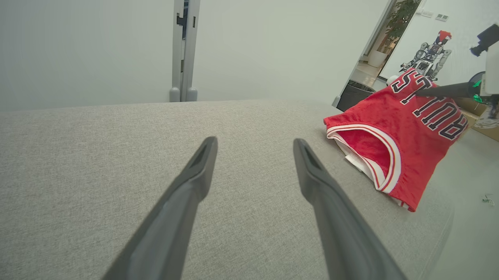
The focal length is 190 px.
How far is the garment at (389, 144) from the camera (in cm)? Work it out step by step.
True size ≈ 18.6 cm
Edge pixels: (362, 171), (441, 97)
Size in the image = sqrt((441 - 362)^2 + (171 - 97)^2) = 108 px
Depth = focal length * true size / size in the image = 190 * 18.6 / 108 = 32.7 cm
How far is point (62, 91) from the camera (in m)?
0.57
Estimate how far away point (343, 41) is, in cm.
100.5
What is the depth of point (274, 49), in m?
0.86
